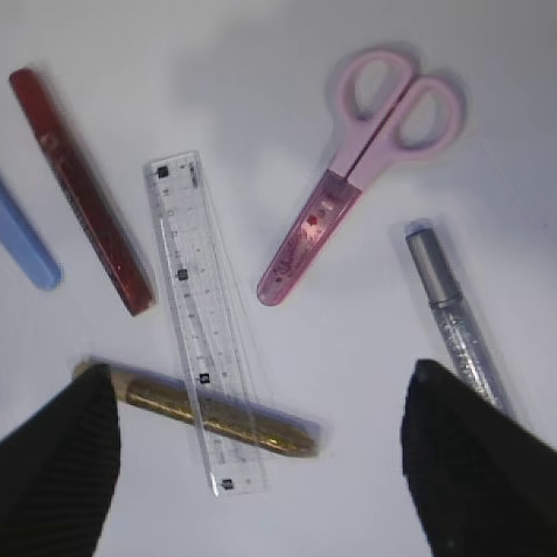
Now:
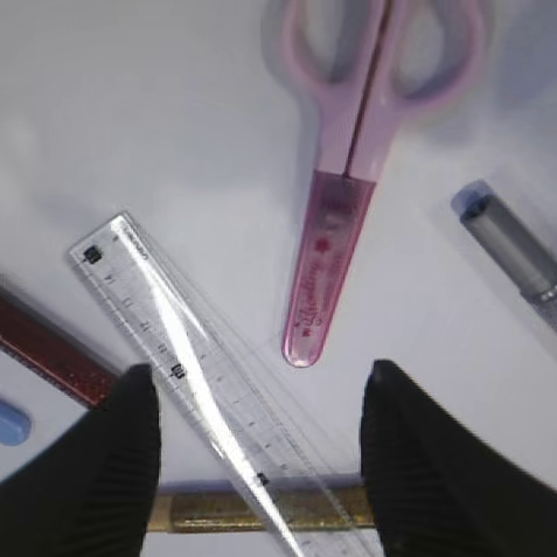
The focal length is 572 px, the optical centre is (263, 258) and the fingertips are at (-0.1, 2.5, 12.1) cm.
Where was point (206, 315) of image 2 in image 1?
[217, 243]
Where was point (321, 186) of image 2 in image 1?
[327, 180]
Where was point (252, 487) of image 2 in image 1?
[195, 382]
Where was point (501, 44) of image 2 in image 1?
[468, 135]
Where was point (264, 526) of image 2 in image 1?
[193, 419]
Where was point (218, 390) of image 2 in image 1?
[203, 299]
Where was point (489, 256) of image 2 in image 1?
[415, 267]
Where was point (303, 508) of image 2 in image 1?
[226, 413]
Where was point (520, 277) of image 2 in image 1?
[429, 287]
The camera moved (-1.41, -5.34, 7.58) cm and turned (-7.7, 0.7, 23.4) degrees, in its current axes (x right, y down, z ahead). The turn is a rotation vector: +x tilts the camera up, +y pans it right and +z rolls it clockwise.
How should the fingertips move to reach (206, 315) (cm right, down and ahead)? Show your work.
Match in image 1: (217, 243)
Lens distortion: small
Without the rotation = (217, 243) rotated by (7.7, -0.7, -23.4) degrees = (192, 189)
Parallax in y = 189 - 315 = -126 px
Pixels from centre = 189 - 258 = -69 px
Depth = (focal length * move down - pixels from centre * move ahead) / parallax = (572 * (-5.34) - (-69) * 7.58) / (-126) = (-3054.48 - (-523.02)) / (-126) = -2531.46 / (-126) = 20.1 cm
Right of the camera = (x - centre x) * depth / focal length = (206 - 263) * 20.1 / 572 = -2.0 cm
Down from the camera = (y - centre y) * depth / focal length = (315 - 258) * 20.1 / 572 = 2.0 cm
Offset = (right, down, depth) - fingertips = (-2.0, 2.0, 20.1) - (-0.1, 2.5, 12.1) = (-1.9, -0.5, 8.0) cm
Between the fingers? no
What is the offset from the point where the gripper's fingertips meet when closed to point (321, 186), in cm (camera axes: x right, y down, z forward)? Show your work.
Match in image 1: (327, 180)
Lens distortion: small
Without the rotation = (327, 180) rotated by (7.7, -0.7, -23.4) degrees = (269, 84)
Parallax in y = 84 - 186 = -102 px
Pixels from centre = 84 - 258 = -174 px
Depth = (focal length * move down - pixels from centre * move ahead) / parallax = (572 * (-5.34) - (-174) * 7.58) / (-102) = (-3054.48 - (-1318.92)) / (-102) = -1735.56 / (-102) = 17.0 cm
Right of the camera = (x - centre x) * depth / focal length = (321 - 263) * 17.0 / 572 = 1.7 cm
Down from the camera = (y - centre y) * depth / focal length = (186 - 258) * 17.0 / 572 = -2.1 cm
Offset = (right, down, depth) - fingertips = (1.7, -2.1, 17.0) - (-0.1, 2.5, 12.1) = (1.8, -4.6, 4.9) cm
Between the fingers? no
